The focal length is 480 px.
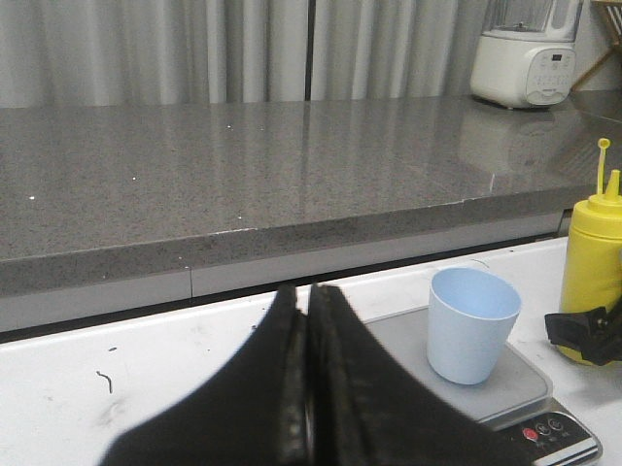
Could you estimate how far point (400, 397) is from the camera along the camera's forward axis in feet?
0.225

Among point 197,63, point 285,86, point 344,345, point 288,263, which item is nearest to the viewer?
point 344,345

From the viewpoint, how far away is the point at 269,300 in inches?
23.23

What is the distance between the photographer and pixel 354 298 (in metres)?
0.600

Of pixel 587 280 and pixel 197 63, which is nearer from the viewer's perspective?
pixel 587 280

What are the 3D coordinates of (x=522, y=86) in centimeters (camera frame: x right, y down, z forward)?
(50.1, -29.7, 114.3)

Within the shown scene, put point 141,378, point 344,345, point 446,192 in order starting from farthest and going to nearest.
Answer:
point 446,192 → point 141,378 → point 344,345

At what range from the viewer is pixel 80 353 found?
49.0 centimetres

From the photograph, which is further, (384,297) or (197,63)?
(197,63)

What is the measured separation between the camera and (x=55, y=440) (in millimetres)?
398

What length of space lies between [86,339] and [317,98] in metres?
0.868

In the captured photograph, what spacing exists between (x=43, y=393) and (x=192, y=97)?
81.5 cm

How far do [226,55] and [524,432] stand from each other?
0.970m

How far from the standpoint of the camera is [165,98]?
107.4cm

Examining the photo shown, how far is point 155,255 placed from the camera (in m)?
0.522

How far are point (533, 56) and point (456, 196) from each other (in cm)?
63.1

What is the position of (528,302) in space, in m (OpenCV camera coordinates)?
(0.277, 0.117, 0.616)

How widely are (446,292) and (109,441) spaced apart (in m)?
0.318

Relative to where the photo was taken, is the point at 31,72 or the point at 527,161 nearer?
the point at 527,161

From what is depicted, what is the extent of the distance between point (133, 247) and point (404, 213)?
1.101ft

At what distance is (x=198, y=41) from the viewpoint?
1.077m

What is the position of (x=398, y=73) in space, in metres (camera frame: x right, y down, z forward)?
(0.232, -0.369, 1.275)

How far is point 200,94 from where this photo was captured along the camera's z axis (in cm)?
113.0
